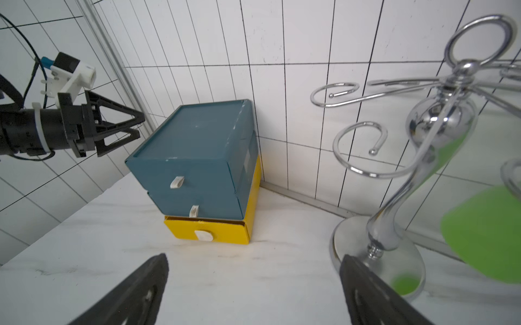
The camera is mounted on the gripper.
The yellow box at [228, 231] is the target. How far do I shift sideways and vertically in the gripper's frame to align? 2.2 in to the left and 8.2 in down.
